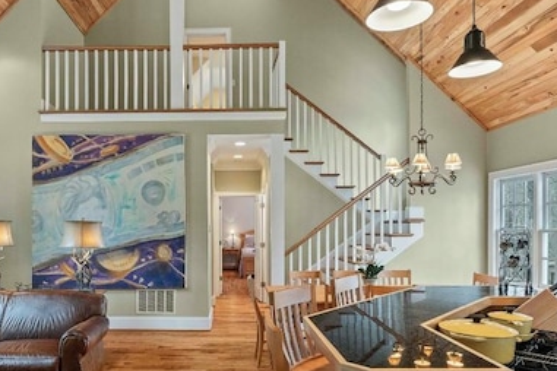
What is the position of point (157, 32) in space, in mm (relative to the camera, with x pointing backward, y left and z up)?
(-7056, 2000, 2469)

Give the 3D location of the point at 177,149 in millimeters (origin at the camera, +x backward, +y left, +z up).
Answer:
(-5333, 1273, 440)

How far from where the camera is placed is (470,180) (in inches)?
265

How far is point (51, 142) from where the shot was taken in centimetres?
515

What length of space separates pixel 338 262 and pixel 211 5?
461cm

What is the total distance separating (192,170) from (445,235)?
3.77m

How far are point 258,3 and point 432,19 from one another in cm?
285

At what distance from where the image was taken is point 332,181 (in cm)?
643

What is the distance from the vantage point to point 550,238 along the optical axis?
5.49 metres

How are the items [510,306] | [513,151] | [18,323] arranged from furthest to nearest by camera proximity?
[513,151]
[18,323]
[510,306]

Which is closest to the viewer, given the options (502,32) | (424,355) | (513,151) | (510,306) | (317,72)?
(424,355)

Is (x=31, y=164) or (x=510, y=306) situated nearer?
(x=510, y=306)

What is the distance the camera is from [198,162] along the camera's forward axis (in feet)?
17.7

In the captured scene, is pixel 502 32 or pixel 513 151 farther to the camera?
pixel 513 151

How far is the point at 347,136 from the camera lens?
6.58m

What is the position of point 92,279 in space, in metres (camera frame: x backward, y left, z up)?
(-5.11, 2.33, -1.18)

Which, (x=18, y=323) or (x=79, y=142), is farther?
(x=79, y=142)

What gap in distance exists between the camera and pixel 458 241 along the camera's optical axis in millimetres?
6619

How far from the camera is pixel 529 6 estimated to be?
441cm

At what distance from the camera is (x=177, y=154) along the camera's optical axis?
5.33 meters

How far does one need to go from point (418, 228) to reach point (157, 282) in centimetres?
349

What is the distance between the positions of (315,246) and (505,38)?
123 inches

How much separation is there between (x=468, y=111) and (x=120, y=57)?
16.7 feet
